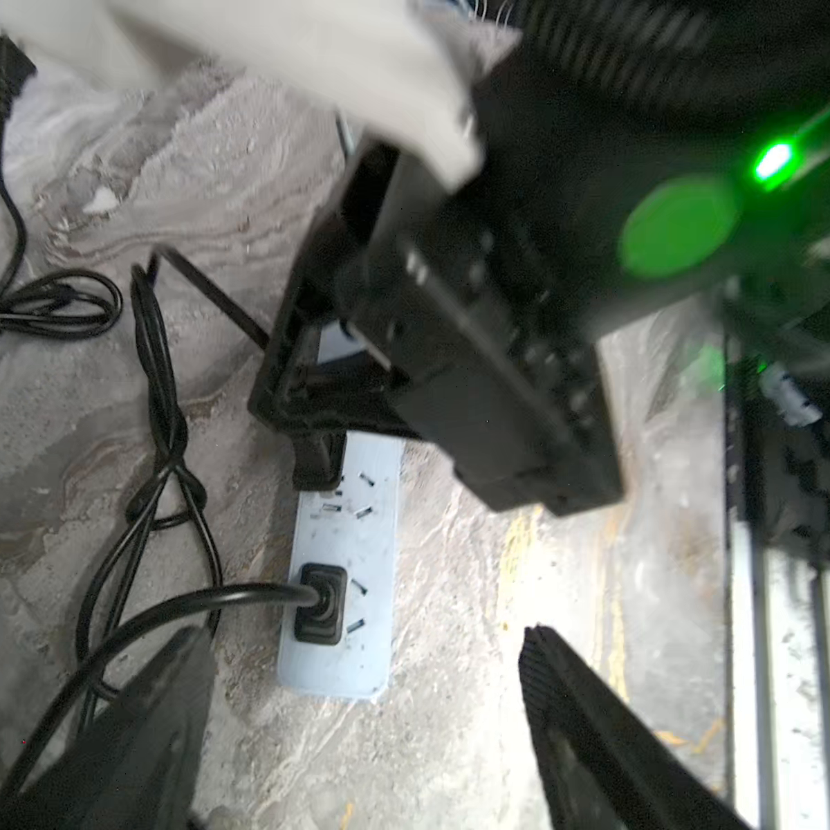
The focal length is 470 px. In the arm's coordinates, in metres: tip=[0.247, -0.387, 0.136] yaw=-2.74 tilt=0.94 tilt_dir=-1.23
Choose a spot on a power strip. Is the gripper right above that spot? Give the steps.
Power strip: at (342, 669)
Spot straight below the gripper: (351, 648)
Offset right in the image ≈ -0.004 m
Offset up in the image ≈ -0.006 m
Image right, in the arm's axes = (cos(yaw), sin(yaw)) = (cos(-2.74), sin(-2.74)) = (-0.920, -0.391)
Image up, in the arm's axes = (-sin(yaw), cos(yaw)) = (0.391, -0.920)
Move = offset right * image right + offset up * image up = -0.004 * (-0.920, -0.391) + (-0.006) * (0.391, -0.920) = (0.001, 0.007) m
Target = tip + move = (0.247, -0.387) + (0.001, 0.007) = (0.248, -0.380) m
Distance to move = sqrt(0.001^2 + 0.007^2) = 0.007 m
Lined up (within 0.02 m)? 0.007 < 0.02, so yes
